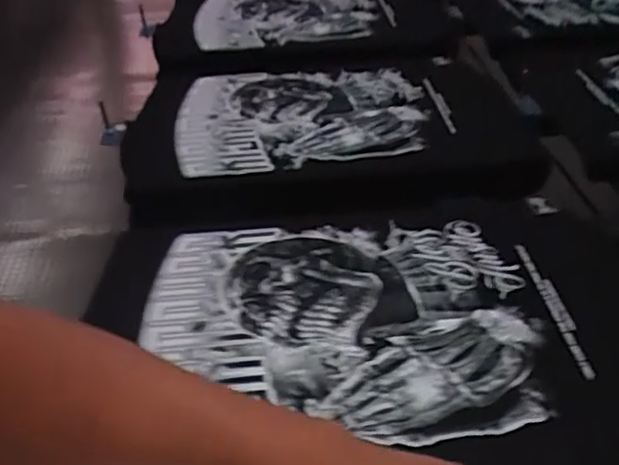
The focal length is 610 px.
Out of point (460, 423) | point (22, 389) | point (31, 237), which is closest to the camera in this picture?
point (22, 389)

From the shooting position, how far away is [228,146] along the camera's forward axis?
97.4 cm

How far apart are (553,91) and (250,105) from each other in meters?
0.533

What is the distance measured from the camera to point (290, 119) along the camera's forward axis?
3.360 feet

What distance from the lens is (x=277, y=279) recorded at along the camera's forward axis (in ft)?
2.421

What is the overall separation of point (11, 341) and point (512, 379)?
0.476 metres

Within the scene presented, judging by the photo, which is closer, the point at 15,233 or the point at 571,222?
the point at 571,222

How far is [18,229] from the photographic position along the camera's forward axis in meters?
2.342

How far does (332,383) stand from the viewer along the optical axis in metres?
0.619

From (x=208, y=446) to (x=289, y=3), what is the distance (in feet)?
4.227

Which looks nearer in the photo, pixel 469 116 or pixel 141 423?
pixel 141 423

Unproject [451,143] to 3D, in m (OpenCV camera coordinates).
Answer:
(0.219, -0.138, 0.944)

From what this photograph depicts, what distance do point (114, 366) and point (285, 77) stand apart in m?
0.911

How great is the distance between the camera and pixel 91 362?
1.052 feet

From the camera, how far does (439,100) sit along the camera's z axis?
41.22 inches

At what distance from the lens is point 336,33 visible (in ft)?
4.449

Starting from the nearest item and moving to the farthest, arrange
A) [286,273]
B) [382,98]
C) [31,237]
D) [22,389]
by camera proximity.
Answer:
[22,389], [286,273], [382,98], [31,237]

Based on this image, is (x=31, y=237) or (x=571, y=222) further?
(x=31, y=237)

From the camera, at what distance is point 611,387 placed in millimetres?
593

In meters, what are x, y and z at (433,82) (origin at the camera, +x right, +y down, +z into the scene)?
(0.210, -0.254, 1.040)

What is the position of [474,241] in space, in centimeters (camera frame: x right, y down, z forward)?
(20.9, 1.2, 77.5)

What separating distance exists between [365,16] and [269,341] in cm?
99.9

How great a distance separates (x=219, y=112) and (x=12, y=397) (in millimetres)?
828
